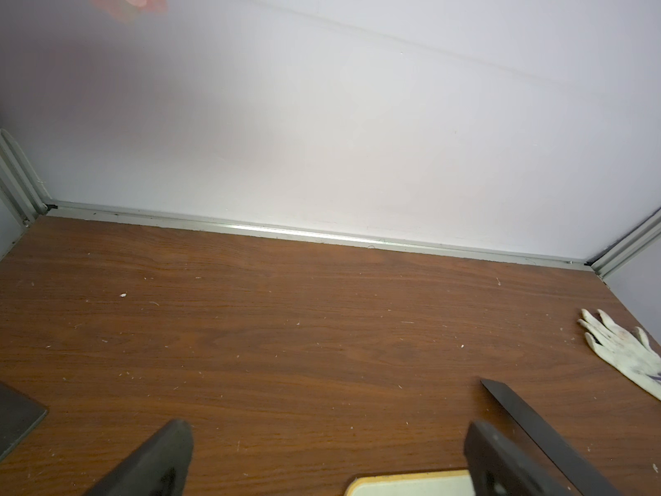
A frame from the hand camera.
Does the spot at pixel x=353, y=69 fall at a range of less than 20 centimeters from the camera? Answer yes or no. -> no
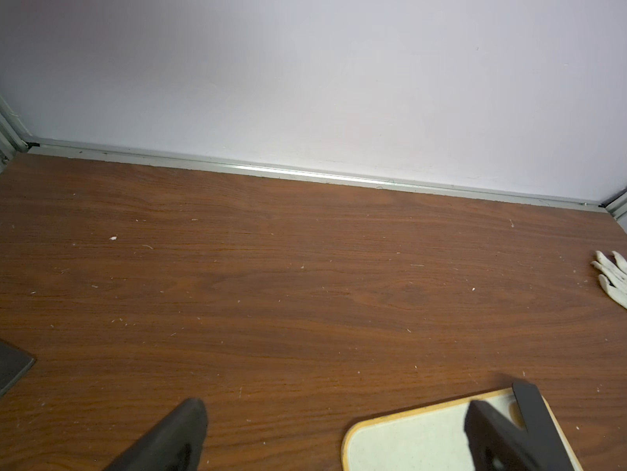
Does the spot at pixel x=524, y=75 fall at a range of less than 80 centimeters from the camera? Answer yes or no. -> yes
